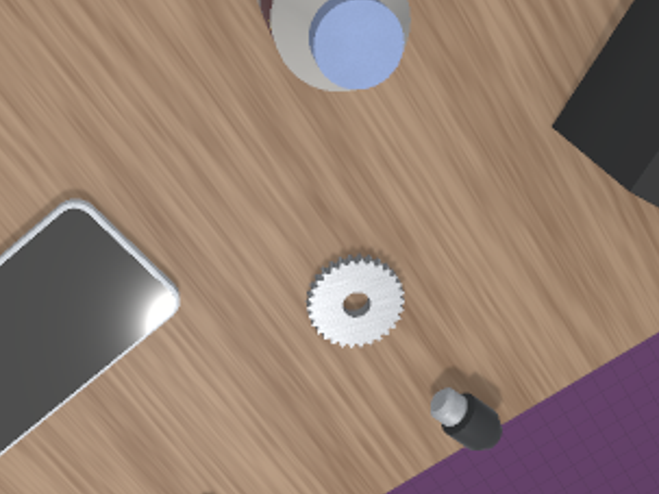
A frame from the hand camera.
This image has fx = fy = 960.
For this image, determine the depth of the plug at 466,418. 49.2 cm.
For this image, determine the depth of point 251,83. 42.4 cm.
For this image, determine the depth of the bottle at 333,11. 30.6 cm.
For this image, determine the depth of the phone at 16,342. 45.1 cm.
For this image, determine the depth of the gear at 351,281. 46.5 cm.
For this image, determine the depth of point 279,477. 51.6 cm.
